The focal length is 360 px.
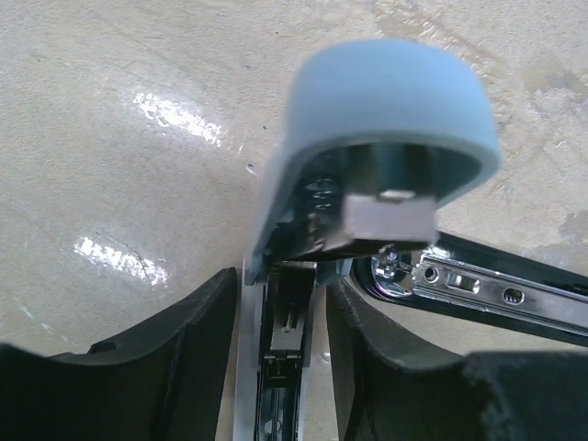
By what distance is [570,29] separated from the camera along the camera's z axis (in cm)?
16.6

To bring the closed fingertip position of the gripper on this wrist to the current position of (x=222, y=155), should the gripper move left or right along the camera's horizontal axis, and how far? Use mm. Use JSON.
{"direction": "left", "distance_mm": 24}

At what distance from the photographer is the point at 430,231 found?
0.061 meters

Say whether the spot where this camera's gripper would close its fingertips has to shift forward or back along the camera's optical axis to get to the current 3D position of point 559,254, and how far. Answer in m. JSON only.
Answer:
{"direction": "forward", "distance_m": 0.024}

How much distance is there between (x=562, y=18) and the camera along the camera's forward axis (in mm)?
166

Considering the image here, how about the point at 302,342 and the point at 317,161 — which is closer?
the point at 317,161

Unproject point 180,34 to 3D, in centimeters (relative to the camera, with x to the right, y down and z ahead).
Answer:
(-4.8, -7.6, 14.3)

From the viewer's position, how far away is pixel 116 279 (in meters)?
0.145

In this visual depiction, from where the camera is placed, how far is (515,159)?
16.6 cm

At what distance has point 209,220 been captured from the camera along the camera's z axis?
0.488 ft

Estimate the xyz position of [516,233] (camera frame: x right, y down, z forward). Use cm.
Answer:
(10.3, 0.5, 16.8)

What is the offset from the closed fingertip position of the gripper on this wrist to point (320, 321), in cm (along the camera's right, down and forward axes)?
(1.7, 1.8, 0.9)

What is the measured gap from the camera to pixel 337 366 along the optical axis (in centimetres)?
10.8

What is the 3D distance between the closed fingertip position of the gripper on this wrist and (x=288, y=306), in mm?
21

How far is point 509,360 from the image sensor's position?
0.110ft

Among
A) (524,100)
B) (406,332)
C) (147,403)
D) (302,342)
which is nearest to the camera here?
(147,403)

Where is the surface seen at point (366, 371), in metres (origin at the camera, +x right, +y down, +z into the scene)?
(0.013, 0.029, 0.070)

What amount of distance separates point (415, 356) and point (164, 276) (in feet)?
0.361

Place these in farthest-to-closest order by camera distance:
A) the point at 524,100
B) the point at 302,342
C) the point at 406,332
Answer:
the point at 524,100, the point at 302,342, the point at 406,332

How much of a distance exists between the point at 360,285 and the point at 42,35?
16.1cm

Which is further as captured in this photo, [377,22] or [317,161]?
[377,22]

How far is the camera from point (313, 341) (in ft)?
0.515

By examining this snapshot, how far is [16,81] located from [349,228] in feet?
0.491

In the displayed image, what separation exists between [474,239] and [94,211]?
0.166 metres

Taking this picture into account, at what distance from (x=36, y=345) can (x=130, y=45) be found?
12.6 cm

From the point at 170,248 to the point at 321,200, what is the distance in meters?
0.094

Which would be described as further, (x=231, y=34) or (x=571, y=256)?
(x=571, y=256)
